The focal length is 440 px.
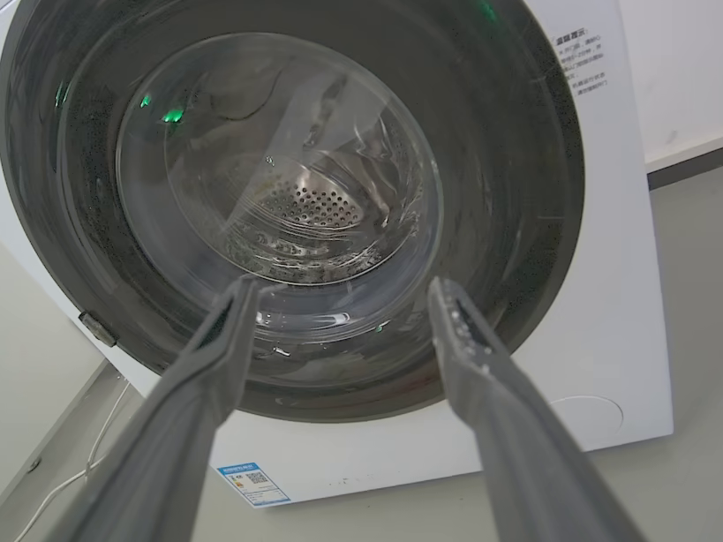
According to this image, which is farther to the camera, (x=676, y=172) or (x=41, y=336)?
(x=41, y=336)

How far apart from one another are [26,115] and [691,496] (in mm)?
794

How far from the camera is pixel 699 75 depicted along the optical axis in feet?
2.529

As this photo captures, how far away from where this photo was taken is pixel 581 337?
1.514 ft

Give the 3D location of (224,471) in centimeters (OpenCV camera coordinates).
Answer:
(-21.0, 30.6, 65.0)

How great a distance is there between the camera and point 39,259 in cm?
42.1

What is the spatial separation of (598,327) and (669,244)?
531 millimetres

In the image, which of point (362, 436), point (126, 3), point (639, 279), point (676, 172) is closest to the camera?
point (126, 3)

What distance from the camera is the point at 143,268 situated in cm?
43.8

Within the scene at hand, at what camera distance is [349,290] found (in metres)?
0.475

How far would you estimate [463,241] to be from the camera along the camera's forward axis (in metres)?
0.379

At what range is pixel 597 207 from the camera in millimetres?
371

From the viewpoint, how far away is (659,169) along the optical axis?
2.884 ft

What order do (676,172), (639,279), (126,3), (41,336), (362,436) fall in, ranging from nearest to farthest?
1. (126,3)
2. (639,279)
3. (362,436)
4. (676,172)
5. (41,336)

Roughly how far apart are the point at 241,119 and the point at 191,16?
0.101m

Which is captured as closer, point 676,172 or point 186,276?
point 186,276

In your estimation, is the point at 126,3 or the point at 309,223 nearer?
the point at 126,3

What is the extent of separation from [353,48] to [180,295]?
30.5 centimetres

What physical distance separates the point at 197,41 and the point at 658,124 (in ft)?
2.777

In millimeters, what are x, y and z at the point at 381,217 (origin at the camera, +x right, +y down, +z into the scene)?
(19, -55, 446)

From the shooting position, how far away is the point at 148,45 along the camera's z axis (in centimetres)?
32.0

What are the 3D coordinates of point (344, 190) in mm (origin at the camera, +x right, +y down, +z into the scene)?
(-18, -82, 439)

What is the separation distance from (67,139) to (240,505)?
68.3 centimetres
